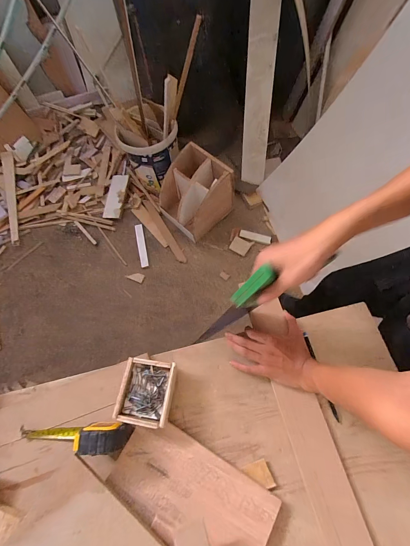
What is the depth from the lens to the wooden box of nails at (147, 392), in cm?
50.0
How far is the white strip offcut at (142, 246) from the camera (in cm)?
149.1
